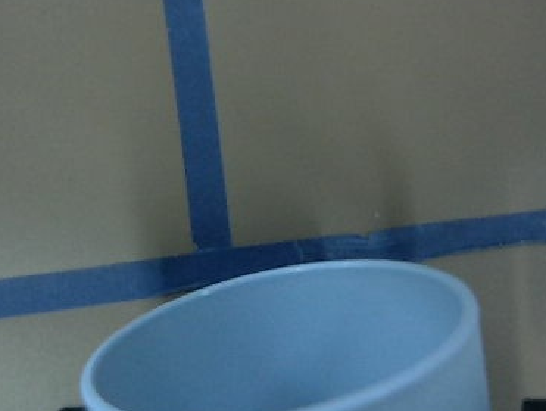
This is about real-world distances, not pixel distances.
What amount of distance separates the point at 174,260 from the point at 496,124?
3.65 inches

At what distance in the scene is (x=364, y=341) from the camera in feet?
0.54

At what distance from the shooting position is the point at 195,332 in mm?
166

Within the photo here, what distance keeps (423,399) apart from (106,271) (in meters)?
0.09

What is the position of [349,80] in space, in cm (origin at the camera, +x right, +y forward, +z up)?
(2.0, 17.9, 3.3)

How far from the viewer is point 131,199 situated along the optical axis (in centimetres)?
17.7

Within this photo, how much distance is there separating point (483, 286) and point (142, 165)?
9.6cm

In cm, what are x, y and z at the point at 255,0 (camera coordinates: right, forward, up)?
(-0.5, 17.6, 5.3)

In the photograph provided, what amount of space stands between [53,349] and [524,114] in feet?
0.46

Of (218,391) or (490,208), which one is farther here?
(490,208)

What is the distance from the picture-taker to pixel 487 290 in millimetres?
186

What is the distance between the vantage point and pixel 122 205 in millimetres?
177

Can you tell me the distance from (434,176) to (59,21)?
0.348ft

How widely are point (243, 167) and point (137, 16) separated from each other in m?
0.05

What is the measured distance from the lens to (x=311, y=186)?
181 mm

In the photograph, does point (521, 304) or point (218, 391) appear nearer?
point (218, 391)

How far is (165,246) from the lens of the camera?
17.9 cm

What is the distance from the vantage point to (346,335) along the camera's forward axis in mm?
166

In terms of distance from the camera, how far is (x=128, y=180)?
0.580 feet

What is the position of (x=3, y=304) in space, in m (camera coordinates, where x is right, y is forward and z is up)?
(-0.070, 0.177, -0.026)
